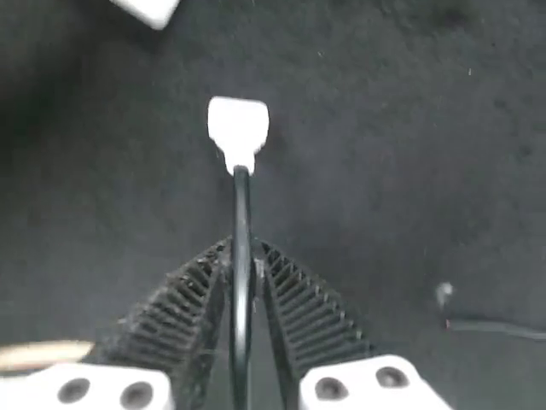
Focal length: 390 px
### In this picture, how far from the camera is the surface at (x=383, y=74)? Use m.
0.18m

### Distance of the surface at (x=168, y=80) from the lens? Use m.
0.16m

### Less than 0.3m from the camera: is that where the small white two-prong plug @ (x=238, y=127) is? (Y/N)
Y

### what depth is the surface at (x=281, y=351) at
Use m.
0.09m

### How far back from the lens is the surface at (x=543, y=41)? Use m.
0.19m

### For this image, is the surface at (x=489, y=97) less than 0.09m away from the camera? (Y/N)
N

